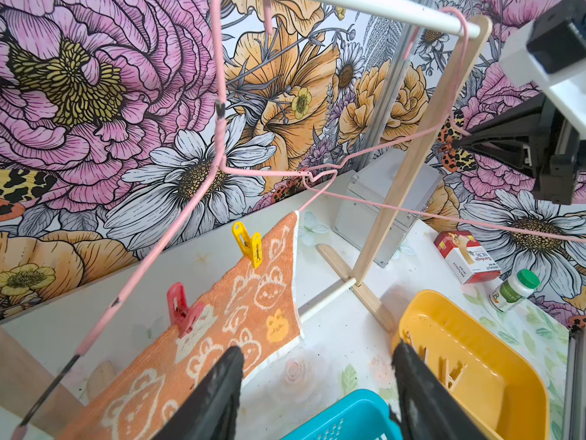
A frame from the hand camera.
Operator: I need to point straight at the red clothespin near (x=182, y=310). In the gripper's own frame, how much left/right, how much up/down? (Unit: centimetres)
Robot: To center the red clothespin near (x=182, y=310) on the tool axis, the gripper moves 10.8 centimetres left and 6.7 centimetres down.
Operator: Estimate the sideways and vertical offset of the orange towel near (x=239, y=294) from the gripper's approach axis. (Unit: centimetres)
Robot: To center the orange towel near (x=239, y=294) on the tool axis, the gripper moves 8.6 centimetres left and 10.6 centimetres down.
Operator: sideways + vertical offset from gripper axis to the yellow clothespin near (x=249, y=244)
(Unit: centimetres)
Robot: It's 7.0 centimetres left and 5.0 centimetres down in the gripper's frame.
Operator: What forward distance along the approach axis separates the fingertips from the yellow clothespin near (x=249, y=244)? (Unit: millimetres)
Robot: 148 millimetres from the fingertips.
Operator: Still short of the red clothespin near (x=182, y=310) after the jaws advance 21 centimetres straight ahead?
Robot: No
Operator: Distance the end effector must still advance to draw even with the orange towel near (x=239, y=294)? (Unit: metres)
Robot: 0.145 metres more.
